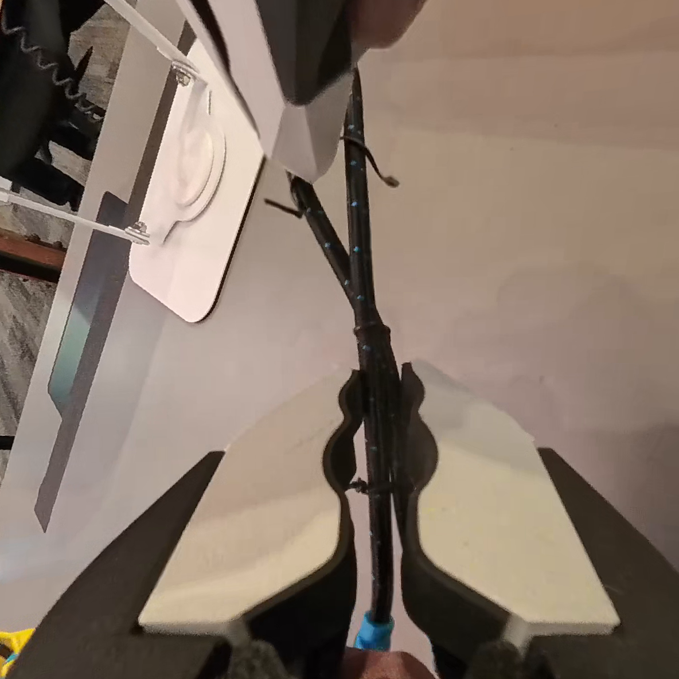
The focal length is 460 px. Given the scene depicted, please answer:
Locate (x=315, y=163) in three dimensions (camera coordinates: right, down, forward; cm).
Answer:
(-0.5, -4.4, 13.0)

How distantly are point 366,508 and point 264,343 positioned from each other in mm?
141

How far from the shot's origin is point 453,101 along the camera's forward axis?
0.844ft

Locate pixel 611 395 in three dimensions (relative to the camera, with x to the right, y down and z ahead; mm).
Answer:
(108, 23, 172)

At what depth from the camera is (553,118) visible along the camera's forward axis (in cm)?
21.6

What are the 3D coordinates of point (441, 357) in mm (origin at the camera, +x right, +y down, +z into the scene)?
(52, 12, 229)

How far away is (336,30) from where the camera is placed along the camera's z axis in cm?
8.5

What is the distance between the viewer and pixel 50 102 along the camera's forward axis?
1490mm

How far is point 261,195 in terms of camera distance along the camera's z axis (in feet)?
1.194

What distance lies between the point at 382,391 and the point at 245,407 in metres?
0.220

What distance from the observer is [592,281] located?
0.187 metres

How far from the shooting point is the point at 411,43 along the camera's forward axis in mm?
287

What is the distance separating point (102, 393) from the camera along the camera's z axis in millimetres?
499

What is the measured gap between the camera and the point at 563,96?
0.215m
